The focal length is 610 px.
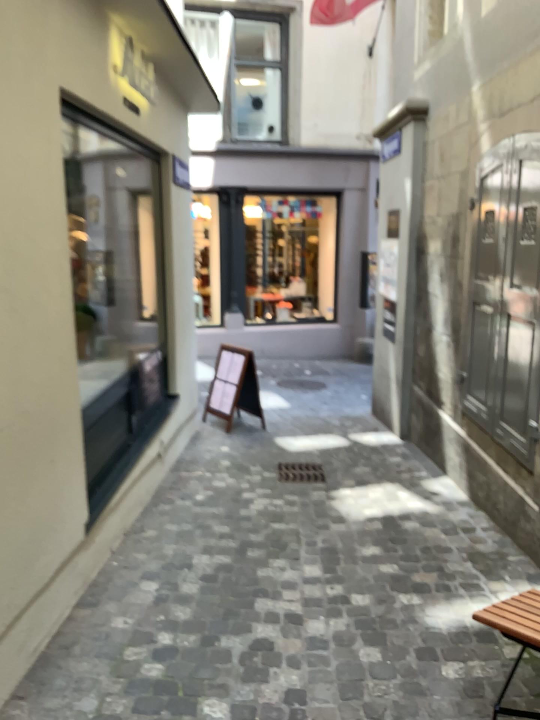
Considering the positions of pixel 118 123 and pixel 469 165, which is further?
pixel 469 165

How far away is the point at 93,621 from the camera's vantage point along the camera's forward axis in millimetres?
2539

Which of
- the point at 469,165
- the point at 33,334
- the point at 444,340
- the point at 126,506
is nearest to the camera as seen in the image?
the point at 33,334

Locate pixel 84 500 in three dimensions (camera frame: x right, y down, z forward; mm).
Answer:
(-851, 650, 2760)

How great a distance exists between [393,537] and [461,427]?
1.01 meters

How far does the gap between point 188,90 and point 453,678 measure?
13.6 ft

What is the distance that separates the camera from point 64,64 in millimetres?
2457

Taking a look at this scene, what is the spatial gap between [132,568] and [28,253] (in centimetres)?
167

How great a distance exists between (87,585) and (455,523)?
210 centimetres

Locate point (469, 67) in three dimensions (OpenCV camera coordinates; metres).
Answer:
(1.30, -1.91, 3.98)

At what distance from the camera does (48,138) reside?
2297mm

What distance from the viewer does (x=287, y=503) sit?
4043mm

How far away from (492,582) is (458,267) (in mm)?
2137

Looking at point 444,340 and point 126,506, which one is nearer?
point 126,506

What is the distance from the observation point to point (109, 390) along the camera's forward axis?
145 inches

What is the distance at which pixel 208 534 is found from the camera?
11.4 feet

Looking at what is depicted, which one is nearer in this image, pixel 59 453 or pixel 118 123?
pixel 59 453

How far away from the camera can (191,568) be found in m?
3.06

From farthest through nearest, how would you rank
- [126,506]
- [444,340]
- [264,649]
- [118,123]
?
[444,340] → [126,506] → [118,123] → [264,649]

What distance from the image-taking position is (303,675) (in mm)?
2242

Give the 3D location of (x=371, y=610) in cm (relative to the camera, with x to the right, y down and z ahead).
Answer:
(44, 112, 269)

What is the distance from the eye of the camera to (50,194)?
2342mm

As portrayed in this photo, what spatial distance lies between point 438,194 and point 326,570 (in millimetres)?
3007
